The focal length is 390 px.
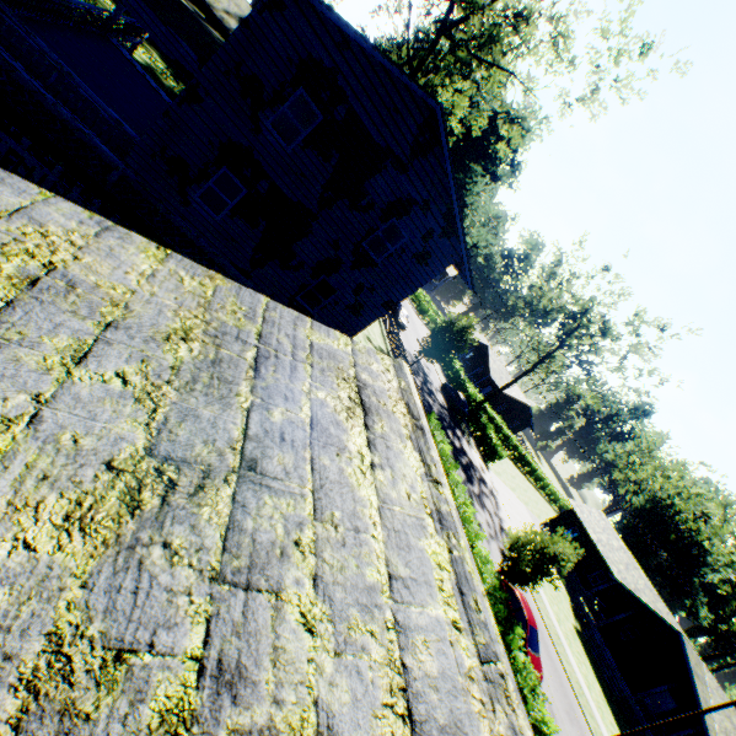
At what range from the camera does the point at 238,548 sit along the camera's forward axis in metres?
1.42

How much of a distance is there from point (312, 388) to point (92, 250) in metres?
1.46

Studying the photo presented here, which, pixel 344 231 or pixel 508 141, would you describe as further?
pixel 508 141

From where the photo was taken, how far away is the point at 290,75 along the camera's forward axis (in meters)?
12.2

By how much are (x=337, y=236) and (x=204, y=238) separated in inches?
192

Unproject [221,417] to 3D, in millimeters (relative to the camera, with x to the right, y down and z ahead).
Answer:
(-684, 232, 1850)

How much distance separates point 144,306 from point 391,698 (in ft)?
6.90

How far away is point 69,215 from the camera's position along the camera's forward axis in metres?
2.37

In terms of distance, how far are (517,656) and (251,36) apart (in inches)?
881

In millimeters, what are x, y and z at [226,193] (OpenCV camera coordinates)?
(-7026, -8682, 19855)

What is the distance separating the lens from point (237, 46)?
11.6 metres

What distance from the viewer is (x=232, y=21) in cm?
3164

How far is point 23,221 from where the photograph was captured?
2.10 m

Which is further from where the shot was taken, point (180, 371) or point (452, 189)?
point (452, 189)

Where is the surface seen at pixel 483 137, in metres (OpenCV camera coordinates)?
(13.63, -27.13, 46.59)

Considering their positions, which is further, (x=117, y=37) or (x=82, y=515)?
(x=117, y=37)

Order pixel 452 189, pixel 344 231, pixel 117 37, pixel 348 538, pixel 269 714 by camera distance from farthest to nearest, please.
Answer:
pixel 117 37 > pixel 344 231 > pixel 452 189 > pixel 348 538 > pixel 269 714

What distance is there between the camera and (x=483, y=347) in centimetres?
6410

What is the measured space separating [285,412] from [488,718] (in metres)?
1.56

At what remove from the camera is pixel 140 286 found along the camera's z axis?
2.24m

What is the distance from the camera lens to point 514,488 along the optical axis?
4645 cm

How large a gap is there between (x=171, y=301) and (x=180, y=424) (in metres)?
0.93

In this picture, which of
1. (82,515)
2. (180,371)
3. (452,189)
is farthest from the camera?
(452,189)
